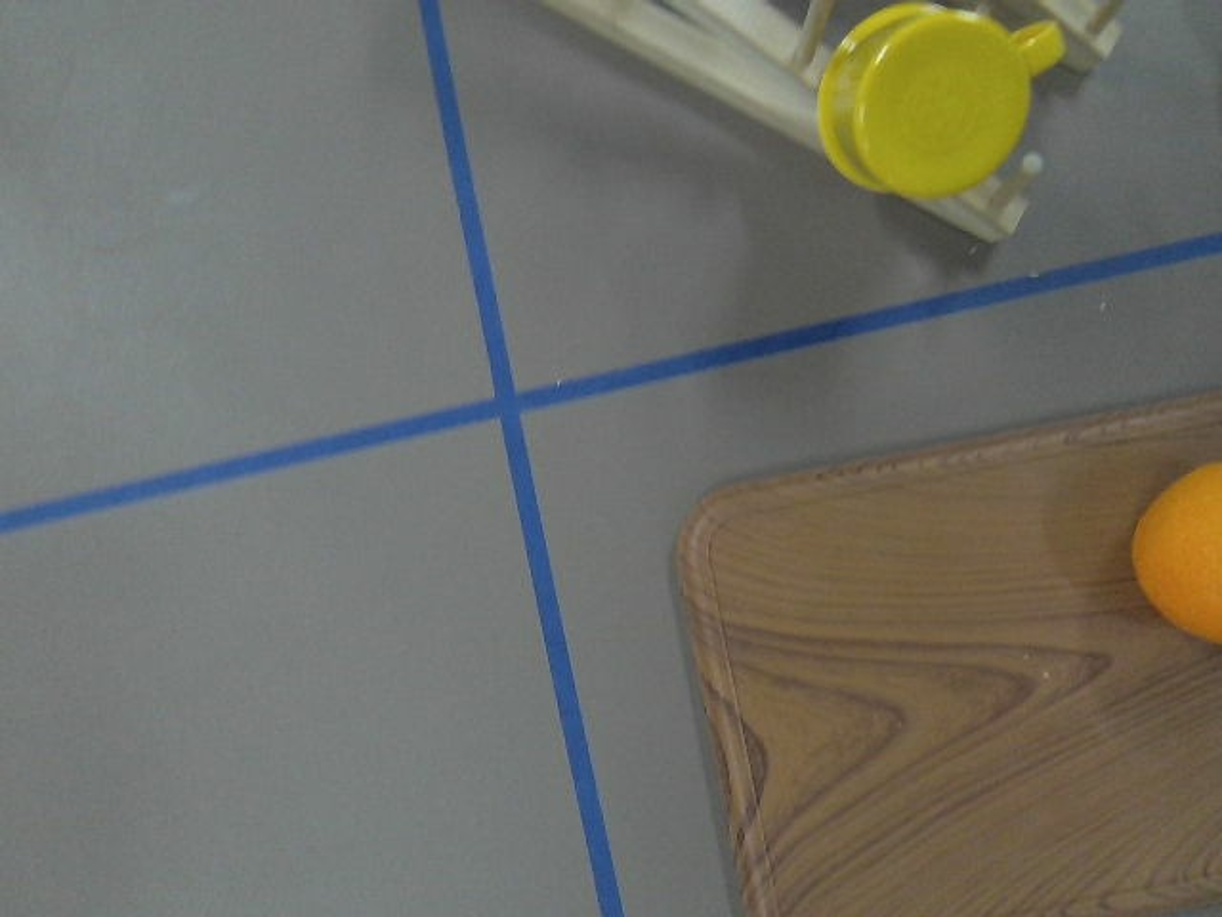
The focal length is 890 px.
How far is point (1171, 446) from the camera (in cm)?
41.0
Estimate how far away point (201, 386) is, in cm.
44.4
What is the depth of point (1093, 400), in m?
0.426
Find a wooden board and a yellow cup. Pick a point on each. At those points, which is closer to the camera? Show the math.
Wooden board: at (961, 721), depth ≈ 39.6 cm
Yellow cup: at (927, 85), depth ≈ 33.7 cm
Comparison: 33.7 < 39.6
Closer to the camera: yellow cup
